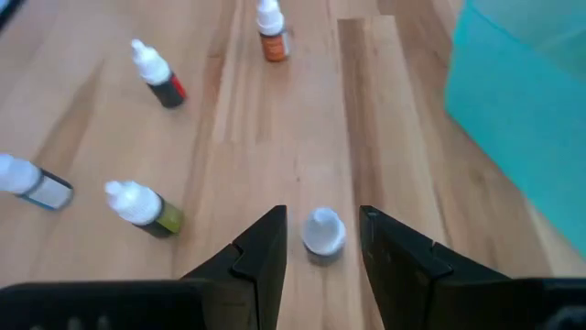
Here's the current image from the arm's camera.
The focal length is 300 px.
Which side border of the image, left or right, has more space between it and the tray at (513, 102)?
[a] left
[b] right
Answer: a
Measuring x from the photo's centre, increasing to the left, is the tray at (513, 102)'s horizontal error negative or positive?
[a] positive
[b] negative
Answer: b
